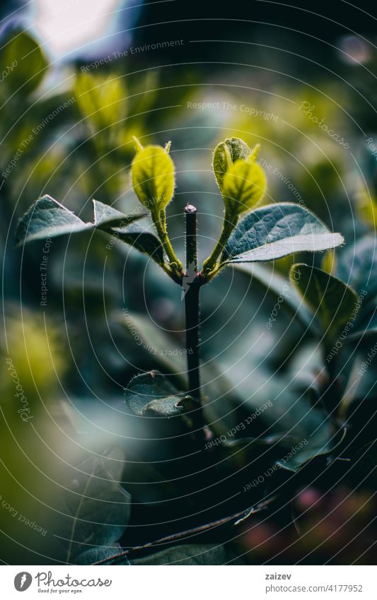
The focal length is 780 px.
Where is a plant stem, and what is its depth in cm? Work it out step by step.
Pixel: (192, 302)
Opposite edges: (190, 204), (197, 399)
Size in the image = √((197 - 190)² + (399 - 204)²) = 195 px
Real size ≈ 6.3 cm
Distance = focal length × real size / size in the image = 780 × 6.3 / 195 = 25.2 cm
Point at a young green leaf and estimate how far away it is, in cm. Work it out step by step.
Pixel: (277, 234)
Opposite edges: (228, 242), (338, 233)
Size in the image = √((338 - 228)² + (242 - 233)²) = 110 px
Real size ≈ 3.7 cm
Distance = focal length × real size / size in the image = 780 × 3.7 / 110 = 26.2 cm
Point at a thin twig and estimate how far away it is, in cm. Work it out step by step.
Pixel: (194, 530)
Opposite edges: (93, 564), (274, 499)
Size in the image = √((274 - 93)² + (564 - 499)²) = 192 px
Real size ≈ 7.0 cm
Distance = focal length × real size / size in the image = 780 × 7.0 / 192 = 28.4 cm
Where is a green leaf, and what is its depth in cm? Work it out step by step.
Pixel: (69, 224)
Opposite edges: (21, 217), (155, 237)
Size in the image = √((155 - 21)² + (237 - 217)²) = 135 px
Real size ≈ 4.3 cm
Distance = focal length × real size / size in the image = 780 × 4.3 / 135 = 24.8 cm
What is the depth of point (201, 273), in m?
0.247
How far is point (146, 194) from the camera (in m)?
0.249
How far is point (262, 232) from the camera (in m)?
0.261
